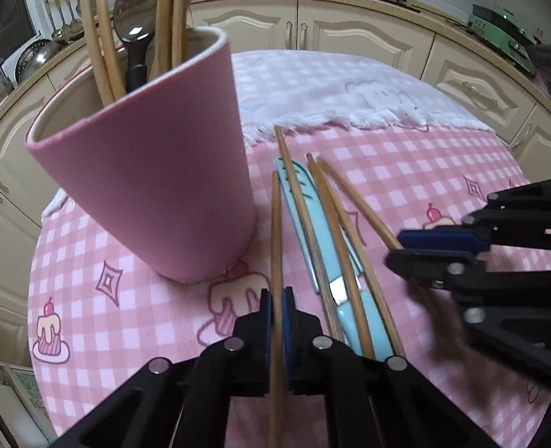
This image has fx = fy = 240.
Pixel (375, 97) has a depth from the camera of 0.22 metres.
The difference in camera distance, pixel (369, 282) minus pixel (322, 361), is 0.05 metres.
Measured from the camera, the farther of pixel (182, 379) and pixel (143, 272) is pixel (143, 272).
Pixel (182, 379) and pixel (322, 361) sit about 0.05 metres from each other.
